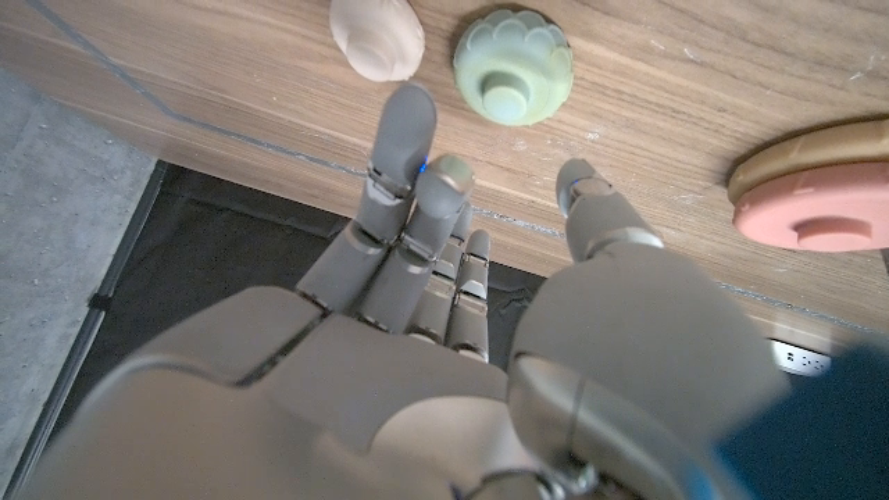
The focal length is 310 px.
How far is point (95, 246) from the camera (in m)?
0.554
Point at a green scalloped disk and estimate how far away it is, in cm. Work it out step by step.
Position in the image: (513, 65)
Opposite edges: (453, 67), (572, 67)
Span in the image = 572 - 453 = 119 px
Physical span ≈ 6.0 cm
Distance from the camera = focal length * physical span / span in the image = 310 * 6.0 / 119 = 15.6 cm
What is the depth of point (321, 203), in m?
0.571
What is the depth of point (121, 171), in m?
0.561
